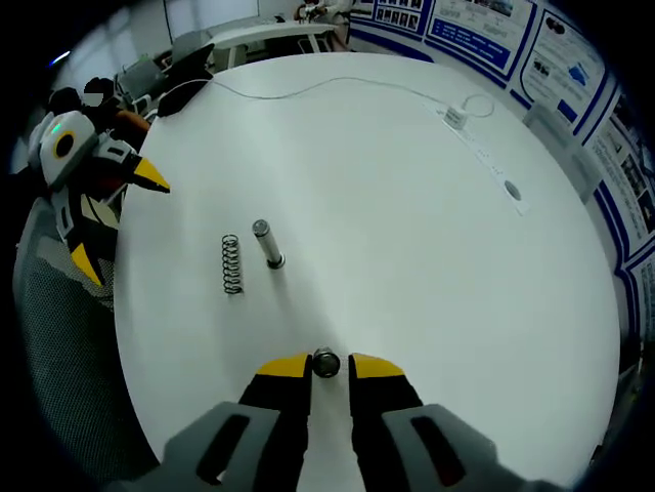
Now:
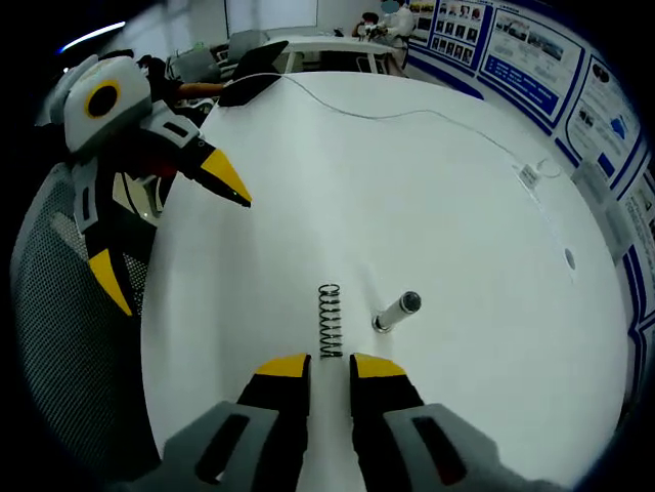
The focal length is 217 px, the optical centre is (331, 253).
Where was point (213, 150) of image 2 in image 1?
[141, 159]
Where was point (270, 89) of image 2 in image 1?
[201, 93]
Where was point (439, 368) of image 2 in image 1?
[338, 293]
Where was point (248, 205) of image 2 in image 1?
[167, 192]
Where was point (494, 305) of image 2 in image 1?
[400, 233]
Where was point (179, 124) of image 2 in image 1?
[118, 146]
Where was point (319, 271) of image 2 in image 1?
[228, 227]
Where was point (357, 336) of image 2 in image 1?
[258, 272]
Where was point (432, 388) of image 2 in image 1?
[334, 313]
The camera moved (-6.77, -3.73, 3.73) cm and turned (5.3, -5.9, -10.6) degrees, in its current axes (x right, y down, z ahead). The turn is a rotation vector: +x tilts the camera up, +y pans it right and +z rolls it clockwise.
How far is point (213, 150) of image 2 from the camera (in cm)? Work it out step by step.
In image 1: (141, 159)
Lens distortion: too large to triangulate
Depth by eye ≈ 12.8 cm
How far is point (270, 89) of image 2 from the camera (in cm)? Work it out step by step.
In image 1: (201, 93)
Lens distortion: too large to triangulate
Depth by eye ≈ 37.3 cm
